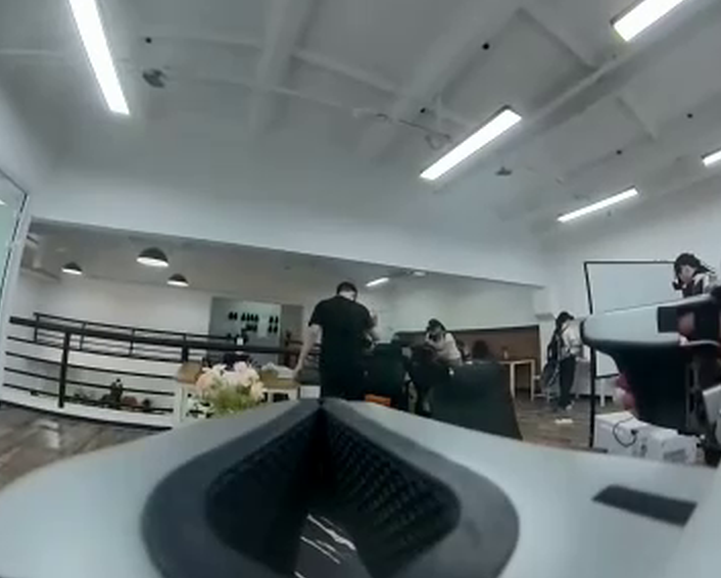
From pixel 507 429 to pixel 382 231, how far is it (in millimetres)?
3138

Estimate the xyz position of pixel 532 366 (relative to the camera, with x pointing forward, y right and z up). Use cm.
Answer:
(572.2, 332.7, -153.7)

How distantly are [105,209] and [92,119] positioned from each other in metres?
1.15

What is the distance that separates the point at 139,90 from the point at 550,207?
6393mm

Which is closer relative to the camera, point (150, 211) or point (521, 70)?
point (521, 70)

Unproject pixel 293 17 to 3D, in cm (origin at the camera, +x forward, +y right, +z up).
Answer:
(197.1, -50.0, 229.2)

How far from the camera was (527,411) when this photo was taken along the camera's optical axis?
456.1cm

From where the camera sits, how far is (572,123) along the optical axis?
10.144ft

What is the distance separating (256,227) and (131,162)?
174.1 cm

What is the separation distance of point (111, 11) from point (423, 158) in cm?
404.8

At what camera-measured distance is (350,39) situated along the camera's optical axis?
2.38 meters

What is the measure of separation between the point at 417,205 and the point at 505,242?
76.02 inches

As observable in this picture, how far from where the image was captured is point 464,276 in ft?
15.70

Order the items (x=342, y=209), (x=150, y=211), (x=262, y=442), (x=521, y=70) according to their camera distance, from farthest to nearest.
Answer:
(x=342, y=209) → (x=150, y=211) → (x=521, y=70) → (x=262, y=442)

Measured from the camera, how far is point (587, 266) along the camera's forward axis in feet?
7.51

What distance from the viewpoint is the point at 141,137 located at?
2.88 metres

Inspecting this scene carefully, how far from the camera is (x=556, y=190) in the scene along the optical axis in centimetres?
455.4

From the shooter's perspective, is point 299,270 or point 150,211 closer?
point 150,211

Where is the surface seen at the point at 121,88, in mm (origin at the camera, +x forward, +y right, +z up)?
(1609, -1790, 1509)

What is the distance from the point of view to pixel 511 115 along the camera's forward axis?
84.80 inches

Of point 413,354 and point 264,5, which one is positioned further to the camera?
point 413,354

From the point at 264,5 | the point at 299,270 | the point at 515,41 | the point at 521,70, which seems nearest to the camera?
the point at 264,5

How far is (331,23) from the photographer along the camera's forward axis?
2.18m
